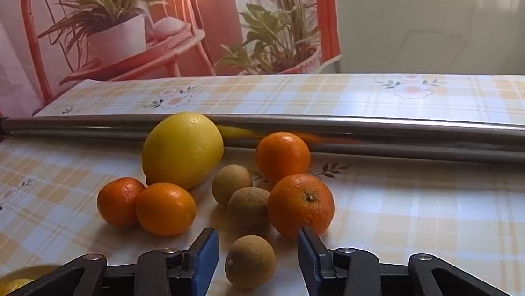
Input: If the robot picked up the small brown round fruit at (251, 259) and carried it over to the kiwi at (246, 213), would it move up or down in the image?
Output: up
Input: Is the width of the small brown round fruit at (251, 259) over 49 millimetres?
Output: No.
